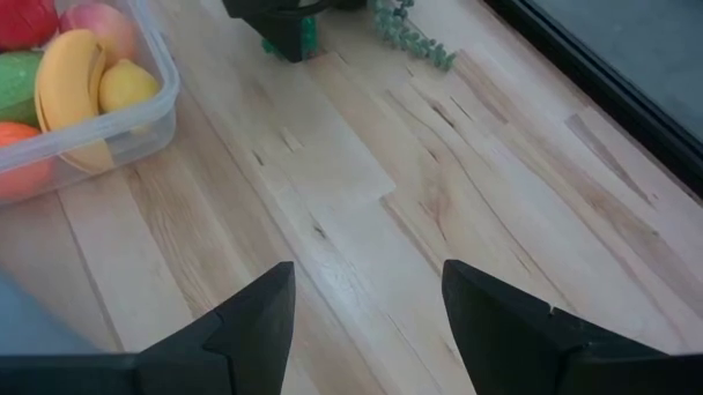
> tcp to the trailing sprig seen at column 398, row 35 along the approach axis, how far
29.8 cm forward.
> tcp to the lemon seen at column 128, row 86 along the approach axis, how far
18.1 cm forward.
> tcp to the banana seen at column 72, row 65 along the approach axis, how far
16.3 cm forward.
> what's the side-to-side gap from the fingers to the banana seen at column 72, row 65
For the banana seen at column 72, row 65: 18.1 cm left.
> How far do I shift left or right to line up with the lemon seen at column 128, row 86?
Roughly 15.6 cm left.
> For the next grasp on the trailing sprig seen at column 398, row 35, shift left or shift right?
Right, I think.
